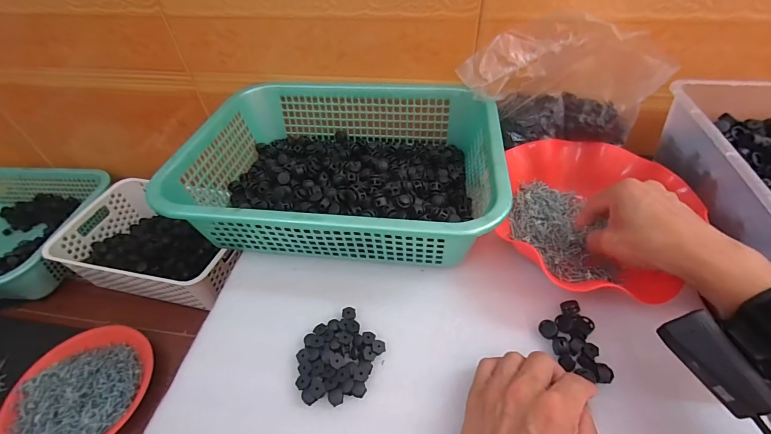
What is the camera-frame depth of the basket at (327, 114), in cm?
47.1
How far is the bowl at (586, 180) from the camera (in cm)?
41.4
